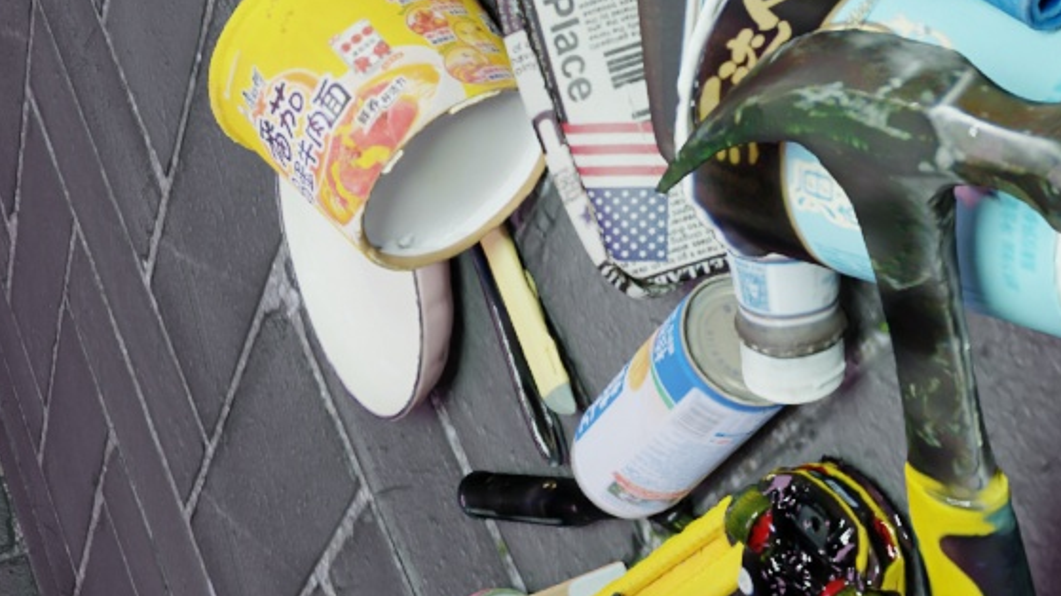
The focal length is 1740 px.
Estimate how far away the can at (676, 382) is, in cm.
68.9
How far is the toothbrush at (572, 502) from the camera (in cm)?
83.6
